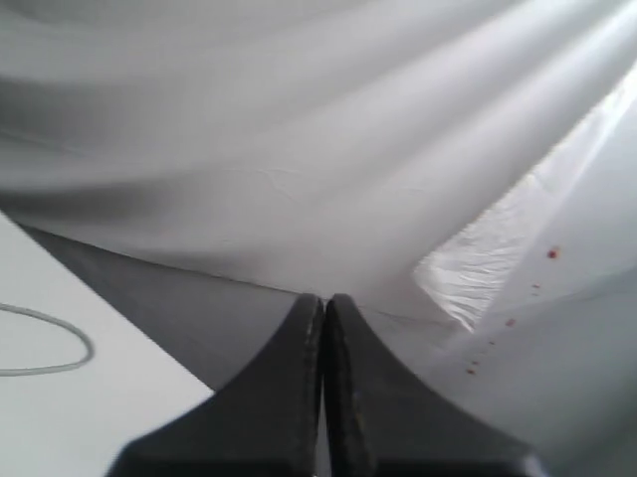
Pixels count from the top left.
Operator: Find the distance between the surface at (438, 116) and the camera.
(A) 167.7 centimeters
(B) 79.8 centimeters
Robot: (B)
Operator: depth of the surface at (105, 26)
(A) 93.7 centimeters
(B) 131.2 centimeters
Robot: (A)
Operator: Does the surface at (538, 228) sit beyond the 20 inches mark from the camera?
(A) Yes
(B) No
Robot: (A)
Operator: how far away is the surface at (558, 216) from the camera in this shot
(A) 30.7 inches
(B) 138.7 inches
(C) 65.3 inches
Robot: (A)
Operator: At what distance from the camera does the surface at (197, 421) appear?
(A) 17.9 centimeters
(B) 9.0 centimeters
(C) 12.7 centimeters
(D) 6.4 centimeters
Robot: (D)
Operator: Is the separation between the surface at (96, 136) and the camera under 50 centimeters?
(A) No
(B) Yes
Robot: (A)
